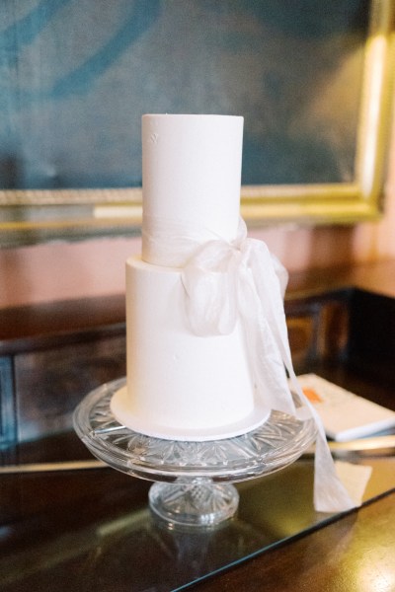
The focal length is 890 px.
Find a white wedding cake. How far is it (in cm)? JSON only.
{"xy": [156, 286], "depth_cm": 105.0}
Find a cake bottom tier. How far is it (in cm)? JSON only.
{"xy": [181, 366], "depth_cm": 105.4}
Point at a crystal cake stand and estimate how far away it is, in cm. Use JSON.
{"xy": [191, 463], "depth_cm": 101.5}
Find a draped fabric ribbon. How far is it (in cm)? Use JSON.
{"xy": [265, 333], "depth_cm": 107.7}
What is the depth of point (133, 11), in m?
1.43
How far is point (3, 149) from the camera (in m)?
1.34
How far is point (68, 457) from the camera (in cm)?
126.5
